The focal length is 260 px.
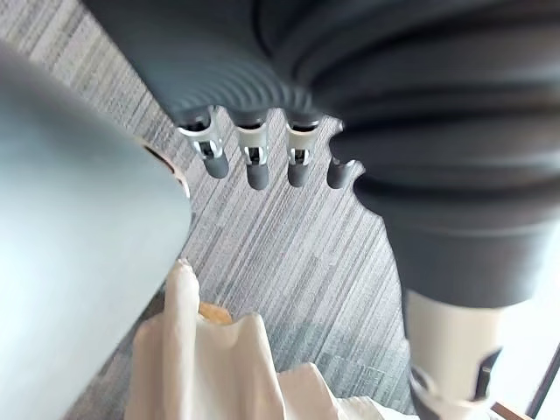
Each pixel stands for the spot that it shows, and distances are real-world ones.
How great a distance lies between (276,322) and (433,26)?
76.2cm

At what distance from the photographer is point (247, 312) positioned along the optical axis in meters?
0.696

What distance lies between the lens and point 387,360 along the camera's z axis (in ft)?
2.967

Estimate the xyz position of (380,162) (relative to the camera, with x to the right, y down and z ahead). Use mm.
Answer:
(22, -13, 62)

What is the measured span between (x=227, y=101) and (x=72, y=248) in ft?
0.225

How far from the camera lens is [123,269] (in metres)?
0.103

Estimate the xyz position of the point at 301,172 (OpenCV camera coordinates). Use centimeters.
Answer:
(1.0, -3.2, 18.5)

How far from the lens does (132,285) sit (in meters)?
0.110

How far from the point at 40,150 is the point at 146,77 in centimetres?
3.7

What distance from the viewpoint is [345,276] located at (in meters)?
0.782

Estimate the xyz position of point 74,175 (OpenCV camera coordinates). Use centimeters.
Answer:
(-6.4, -1.3, 8.0)

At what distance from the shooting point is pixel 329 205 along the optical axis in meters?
0.721

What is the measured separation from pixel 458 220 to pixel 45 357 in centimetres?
12.1

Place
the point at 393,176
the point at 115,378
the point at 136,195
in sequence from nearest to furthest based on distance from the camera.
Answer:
the point at 393,176 → the point at 136,195 → the point at 115,378

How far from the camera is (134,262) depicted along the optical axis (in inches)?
4.24

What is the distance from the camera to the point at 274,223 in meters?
0.677

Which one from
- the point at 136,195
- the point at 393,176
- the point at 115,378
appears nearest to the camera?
the point at 393,176

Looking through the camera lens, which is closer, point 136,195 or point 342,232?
point 136,195

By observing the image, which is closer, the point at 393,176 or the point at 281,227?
the point at 393,176

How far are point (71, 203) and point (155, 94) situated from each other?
0.157ft

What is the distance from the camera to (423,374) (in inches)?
3.79

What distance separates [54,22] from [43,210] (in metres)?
0.619

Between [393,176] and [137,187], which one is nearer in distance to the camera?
[393,176]
